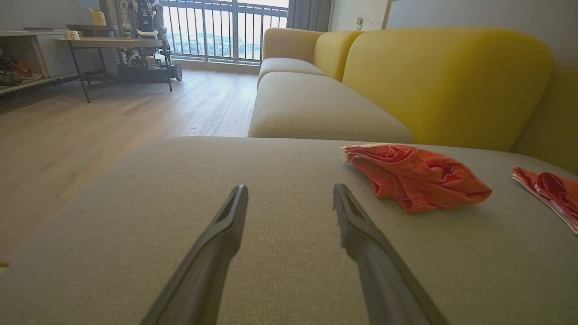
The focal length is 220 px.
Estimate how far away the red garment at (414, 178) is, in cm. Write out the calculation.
Actual size ~ 9.0 cm
Edges: (406, 211), (422, 149)
Size in pixels = sqrt((422 - 406)**2 + (211 - 149)**2) = 64 px
Depth = focal length * actual size / size in pixels = 220 * 9.0 / 64 = 30.9 cm
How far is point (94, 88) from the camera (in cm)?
201.0
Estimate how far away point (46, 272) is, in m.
0.206
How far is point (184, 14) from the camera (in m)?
3.045
